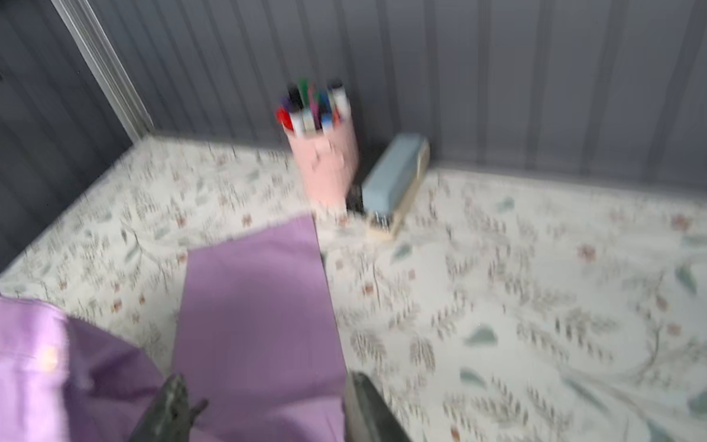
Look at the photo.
### What's the camera depth reading for the spot at pixel column 440, row 369? Answer in a sentence.
The camera depth at the spot at pixel column 440, row 369 is 41.2 centimeters.

### Which is the far one, the spot at pixel column 217, row 186 or the spot at pixel column 433, row 217? Answer in a sentence.
Comparing the spot at pixel column 433, row 217 and the spot at pixel column 217, row 186, the more distant object is the spot at pixel column 217, row 186.

### How far does the camera sit from the spot at pixel column 641, row 235? Answer in a sentence.
From the lens, the spot at pixel column 641, row 235 is about 47.5 centimeters away.

### For this photo, is the spot at pixel column 122, row 274 or the spot at pixel column 594, row 10 closer to the camera? Answer in a sentence.
Checking the spot at pixel column 122, row 274 against the spot at pixel column 594, row 10, the one with less depth is the spot at pixel column 594, row 10.

